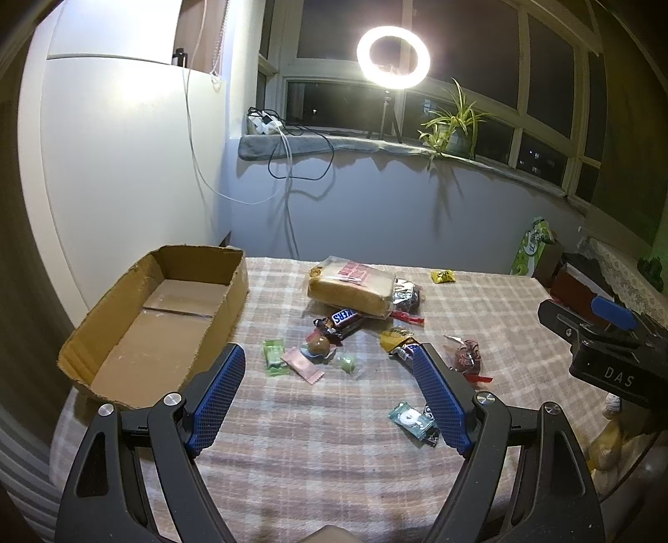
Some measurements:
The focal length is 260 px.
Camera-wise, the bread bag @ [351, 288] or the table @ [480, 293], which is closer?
The bread bag.
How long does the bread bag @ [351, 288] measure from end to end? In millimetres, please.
107mm.
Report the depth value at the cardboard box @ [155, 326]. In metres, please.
0.280m.
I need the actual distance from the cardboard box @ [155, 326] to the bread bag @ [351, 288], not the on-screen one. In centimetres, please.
26.6cm.
